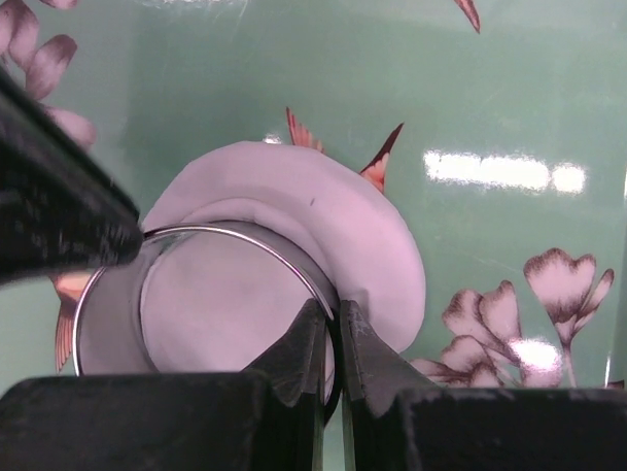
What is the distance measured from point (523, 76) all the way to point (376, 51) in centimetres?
4.9

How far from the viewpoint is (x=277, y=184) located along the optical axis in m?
0.153

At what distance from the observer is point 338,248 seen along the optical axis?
15.2 cm

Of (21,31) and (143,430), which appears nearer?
(143,430)

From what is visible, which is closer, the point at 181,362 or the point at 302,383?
the point at 302,383

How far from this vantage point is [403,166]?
5.94 inches

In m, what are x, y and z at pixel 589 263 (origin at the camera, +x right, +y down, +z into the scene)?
(0.094, 0.009, 0.145)

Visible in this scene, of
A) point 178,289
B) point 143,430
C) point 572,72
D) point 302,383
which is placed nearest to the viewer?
point 143,430

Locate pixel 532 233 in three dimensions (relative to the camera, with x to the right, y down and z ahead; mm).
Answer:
(75, -1, 147)

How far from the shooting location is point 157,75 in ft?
0.525

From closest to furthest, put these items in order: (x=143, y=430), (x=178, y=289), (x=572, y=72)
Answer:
(x=143, y=430), (x=572, y=72), (x=178, y=289)

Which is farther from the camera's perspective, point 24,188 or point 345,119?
point 345,119

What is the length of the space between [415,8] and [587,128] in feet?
0.224

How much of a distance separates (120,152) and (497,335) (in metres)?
0.150

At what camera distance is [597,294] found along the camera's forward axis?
0.146 m

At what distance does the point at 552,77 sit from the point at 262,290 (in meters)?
0.120

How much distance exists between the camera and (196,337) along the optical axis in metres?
0.166

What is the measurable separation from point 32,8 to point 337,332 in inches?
6.16

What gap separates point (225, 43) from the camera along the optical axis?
155 mm

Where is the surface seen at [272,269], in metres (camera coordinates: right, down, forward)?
(-0.014, 0.012, 0.157)

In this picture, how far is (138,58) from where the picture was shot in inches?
6.30

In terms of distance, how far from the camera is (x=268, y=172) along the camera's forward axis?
0.154m

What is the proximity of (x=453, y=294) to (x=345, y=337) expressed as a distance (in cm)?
6.2
